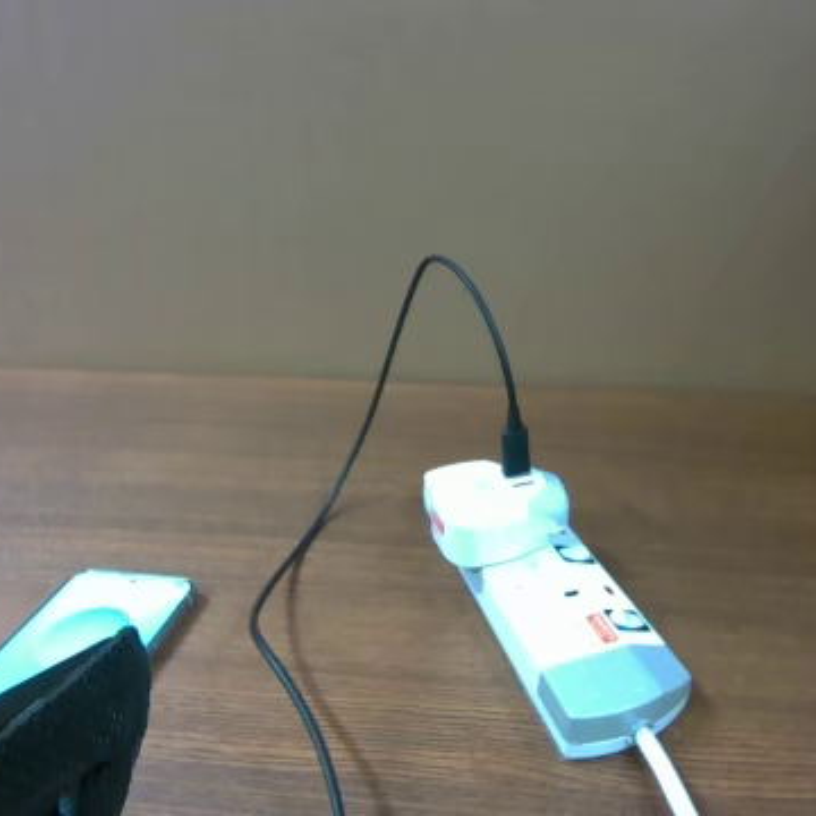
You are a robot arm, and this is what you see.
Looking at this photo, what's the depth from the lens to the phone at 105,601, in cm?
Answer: 36.7
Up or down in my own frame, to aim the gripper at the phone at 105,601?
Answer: down
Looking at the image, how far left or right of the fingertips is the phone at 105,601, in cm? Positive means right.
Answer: -20.1
